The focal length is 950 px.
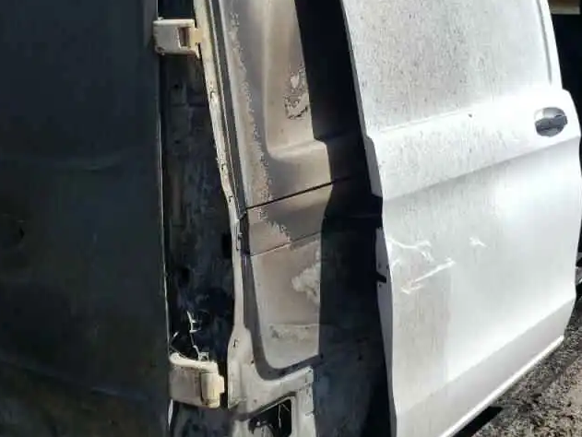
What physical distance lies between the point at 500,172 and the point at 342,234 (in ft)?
2.63

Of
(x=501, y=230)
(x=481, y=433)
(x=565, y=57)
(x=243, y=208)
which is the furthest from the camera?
(x=565, y=57)

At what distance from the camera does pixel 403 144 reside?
277 cm

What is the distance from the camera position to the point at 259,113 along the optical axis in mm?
2474

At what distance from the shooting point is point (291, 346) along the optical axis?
2.60 metres

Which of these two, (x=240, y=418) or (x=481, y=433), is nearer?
(x=240, y=418)

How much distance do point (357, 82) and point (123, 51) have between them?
2.12ft

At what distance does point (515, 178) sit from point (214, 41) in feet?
4.57

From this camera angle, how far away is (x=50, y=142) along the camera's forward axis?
2.64 m

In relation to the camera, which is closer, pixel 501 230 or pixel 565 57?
pixel 501 230

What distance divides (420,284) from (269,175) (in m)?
0.63

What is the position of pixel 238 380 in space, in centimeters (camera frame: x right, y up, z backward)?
(-14, -42, -247)

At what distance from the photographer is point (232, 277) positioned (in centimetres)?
244

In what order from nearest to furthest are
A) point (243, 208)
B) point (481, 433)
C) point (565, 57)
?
point (243, 208), point (481, 433), point (565, 57)

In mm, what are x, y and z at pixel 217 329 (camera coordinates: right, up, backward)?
(-193, -289, -2487)

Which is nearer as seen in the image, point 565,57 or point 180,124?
point 180,124

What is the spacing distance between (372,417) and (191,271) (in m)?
0.86

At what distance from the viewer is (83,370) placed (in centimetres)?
272

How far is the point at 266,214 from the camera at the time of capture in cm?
247

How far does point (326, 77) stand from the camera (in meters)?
2.67

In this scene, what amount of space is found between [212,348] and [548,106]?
5.90 feet

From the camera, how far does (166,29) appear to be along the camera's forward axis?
236 cm

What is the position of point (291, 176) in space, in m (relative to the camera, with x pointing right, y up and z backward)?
(0.00, 0.11, -2.54)
